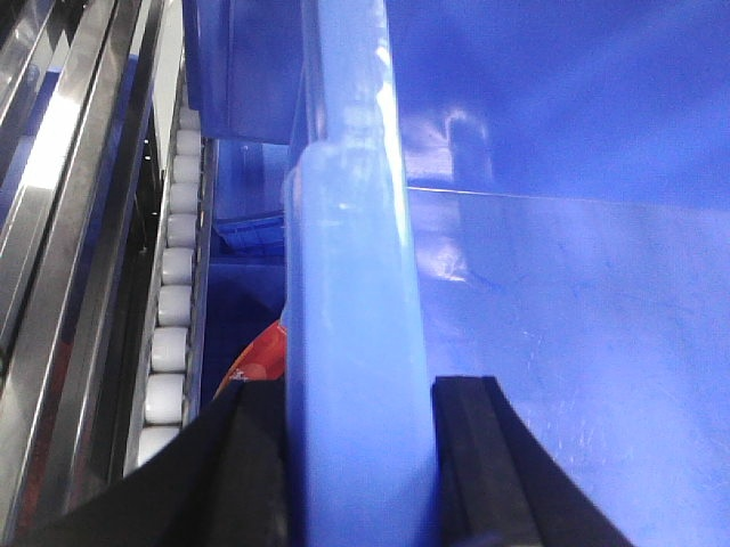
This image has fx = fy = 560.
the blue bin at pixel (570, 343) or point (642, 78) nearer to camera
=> It's point (642, 78).
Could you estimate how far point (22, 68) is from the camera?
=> The depth is 48.6 centimeters.
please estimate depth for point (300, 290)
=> 8.8 centimeters.
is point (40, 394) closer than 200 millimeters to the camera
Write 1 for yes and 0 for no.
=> 0
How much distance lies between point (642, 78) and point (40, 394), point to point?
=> I'd say 36.1 centimeters.
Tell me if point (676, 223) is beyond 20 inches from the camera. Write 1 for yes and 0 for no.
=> 0
